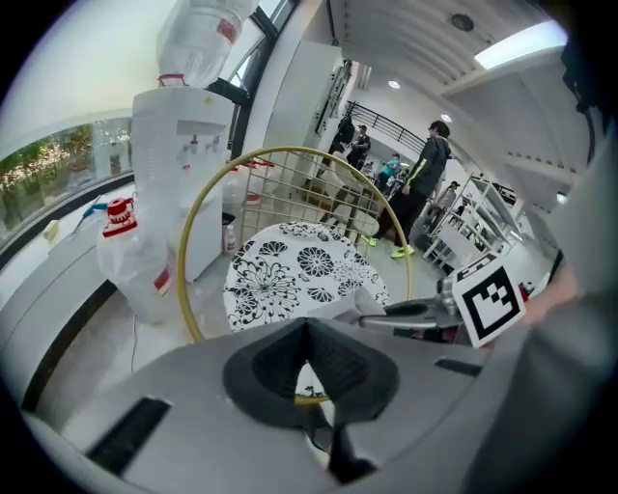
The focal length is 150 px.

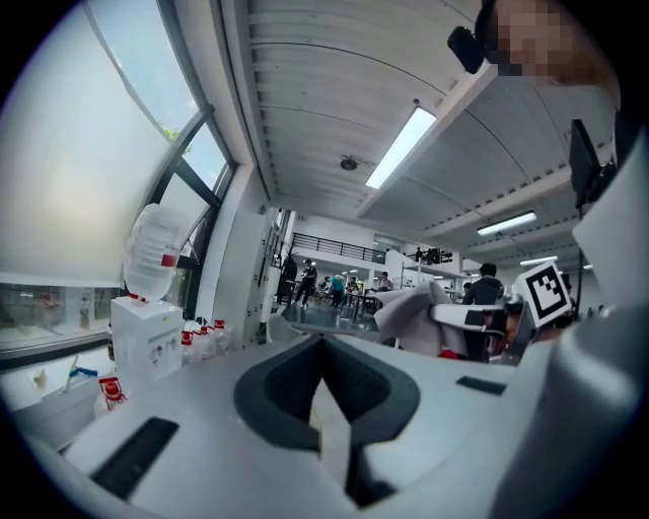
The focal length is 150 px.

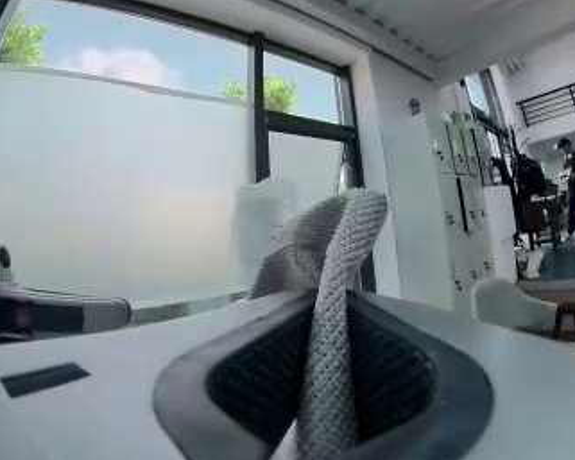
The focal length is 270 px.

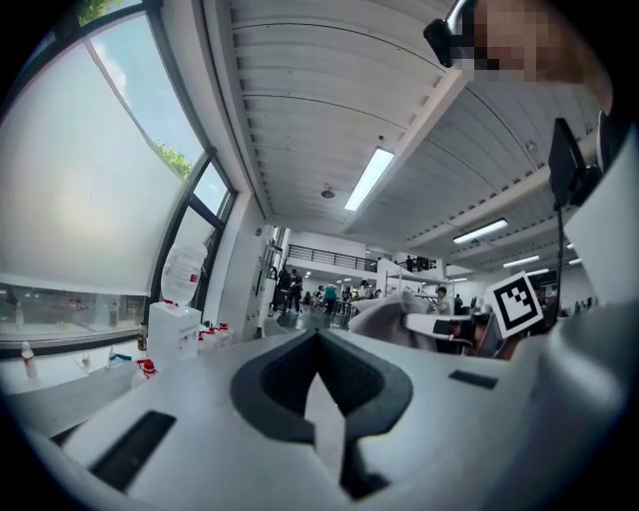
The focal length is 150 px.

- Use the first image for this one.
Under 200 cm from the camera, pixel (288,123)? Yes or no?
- Yes
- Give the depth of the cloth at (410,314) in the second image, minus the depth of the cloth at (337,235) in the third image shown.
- 9.2 cm
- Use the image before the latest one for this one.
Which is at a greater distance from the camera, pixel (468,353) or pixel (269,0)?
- Pixel (269,0)
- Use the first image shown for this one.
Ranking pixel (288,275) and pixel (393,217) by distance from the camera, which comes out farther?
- Pixel (393,217)
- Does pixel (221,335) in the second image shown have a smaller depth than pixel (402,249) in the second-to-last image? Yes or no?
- Yes
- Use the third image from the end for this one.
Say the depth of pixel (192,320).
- 141.0 cm
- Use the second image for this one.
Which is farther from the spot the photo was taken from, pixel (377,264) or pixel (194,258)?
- Pixel (377,264)
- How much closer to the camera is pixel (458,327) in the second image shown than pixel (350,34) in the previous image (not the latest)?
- 164.6 cm
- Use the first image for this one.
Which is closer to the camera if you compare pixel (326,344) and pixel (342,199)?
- Pixel (326,344)
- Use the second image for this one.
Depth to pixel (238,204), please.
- 175.9 cm
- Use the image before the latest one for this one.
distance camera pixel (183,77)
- 149.7 cm
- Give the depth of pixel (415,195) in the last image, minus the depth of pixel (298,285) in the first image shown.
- 176.7 cm
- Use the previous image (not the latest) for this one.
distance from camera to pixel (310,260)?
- 12.2 cm
